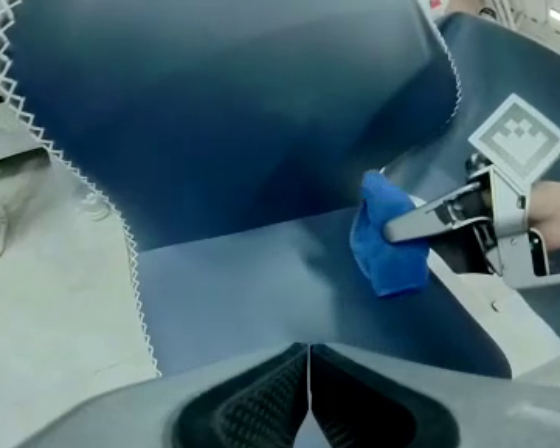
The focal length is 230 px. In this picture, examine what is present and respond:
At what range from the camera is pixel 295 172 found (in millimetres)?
267

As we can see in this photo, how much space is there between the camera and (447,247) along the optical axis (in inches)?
8.40

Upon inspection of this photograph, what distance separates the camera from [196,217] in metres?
0.24

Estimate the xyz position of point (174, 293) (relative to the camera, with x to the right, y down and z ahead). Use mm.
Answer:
(-105, 67, 218)

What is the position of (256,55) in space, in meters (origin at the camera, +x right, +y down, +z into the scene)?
(-0.022, -0.139, 0.172)

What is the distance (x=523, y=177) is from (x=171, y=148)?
29.1 cm

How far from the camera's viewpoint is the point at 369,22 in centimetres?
19.3

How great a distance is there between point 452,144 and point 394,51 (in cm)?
18.8

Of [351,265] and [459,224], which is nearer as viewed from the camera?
[459,224]

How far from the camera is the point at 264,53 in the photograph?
0.17 metres

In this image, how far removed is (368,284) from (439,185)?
0.759 feet

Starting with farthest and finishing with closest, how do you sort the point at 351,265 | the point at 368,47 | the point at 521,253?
the point at 351,265 > the point at 368,47 > the point at 521,253

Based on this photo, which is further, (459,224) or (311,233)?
(311,233)

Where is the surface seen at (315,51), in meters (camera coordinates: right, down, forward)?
(0.030, -0.162, 0.191)

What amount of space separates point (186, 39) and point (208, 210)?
15.3 cm

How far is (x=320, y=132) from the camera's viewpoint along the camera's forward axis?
24.9cm

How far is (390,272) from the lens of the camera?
233 millimetres

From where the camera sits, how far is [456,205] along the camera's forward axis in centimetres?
18.0

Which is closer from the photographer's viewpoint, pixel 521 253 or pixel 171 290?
pixel 521 253

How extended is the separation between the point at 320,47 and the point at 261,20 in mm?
62

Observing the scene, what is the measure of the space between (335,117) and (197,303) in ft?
0.80

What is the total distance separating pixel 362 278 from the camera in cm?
28.5

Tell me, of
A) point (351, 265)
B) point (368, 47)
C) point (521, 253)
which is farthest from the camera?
point (351, 265)
